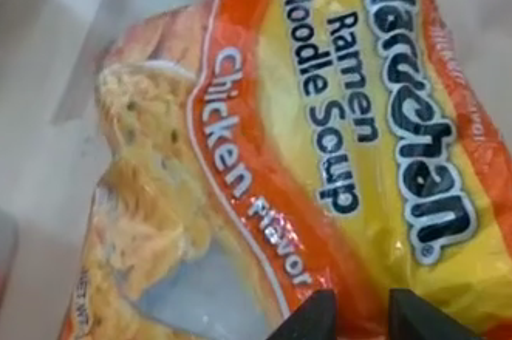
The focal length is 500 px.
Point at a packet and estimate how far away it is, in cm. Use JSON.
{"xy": [311, 175], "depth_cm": 11.1}
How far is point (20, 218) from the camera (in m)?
0.176
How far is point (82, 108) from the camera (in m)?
0.198
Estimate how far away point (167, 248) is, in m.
0.115
